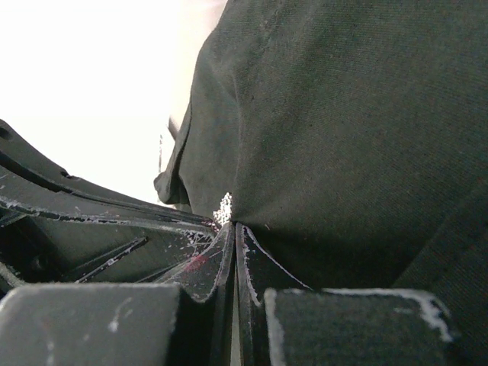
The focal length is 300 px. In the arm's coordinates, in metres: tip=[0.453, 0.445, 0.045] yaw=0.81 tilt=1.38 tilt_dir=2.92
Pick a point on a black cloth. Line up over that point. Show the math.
Black cloth: at (338, 116)
Going straight down, the gripper lands at: (236, 226)
Error right in the picture ≈ 0.074 m
Error up in the picture ≈ 0.032 m
Picture right, in the arm's axes = (cos(yaw), sin(yaw)) = (cos(0.81), sin(0.81)) = (0.689, 0.724)
Picture up, in the arm's axes = (-sin(yaw), cos(yaw)) = (-0.724, 0.689)
Move = error right * picture right + error up * picture up = 0.074 * (0.689, 0.724) + 0.032 * (-0.724, 0.689) = (0.028, 0.076) m
Target = tip + move = (0.453, 0.445) + (0.028, 0.076) = (0.481, 0.521) m
Distance to move = sqrt(0.028^2 + 0.076^2) = 0.081 m
Lined up before the move (within 0.02 m)? 0.081 >= 0.02, so no
